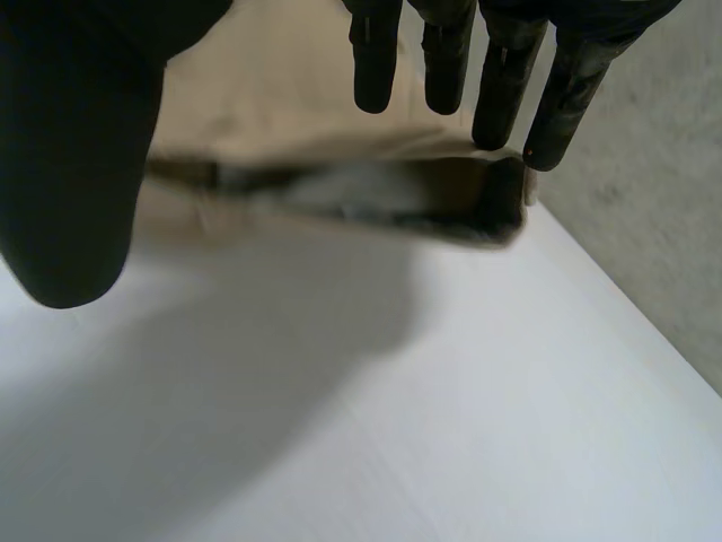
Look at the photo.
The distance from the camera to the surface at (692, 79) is 51.6 centimetres.
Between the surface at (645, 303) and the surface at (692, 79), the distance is 27.7 centimetres.
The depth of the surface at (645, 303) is 58.6 centimetres.
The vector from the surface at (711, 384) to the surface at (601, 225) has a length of 24.2 centimetres.
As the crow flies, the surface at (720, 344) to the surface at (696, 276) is 9.1 centimetres.
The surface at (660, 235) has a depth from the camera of 56.4 centimetres.
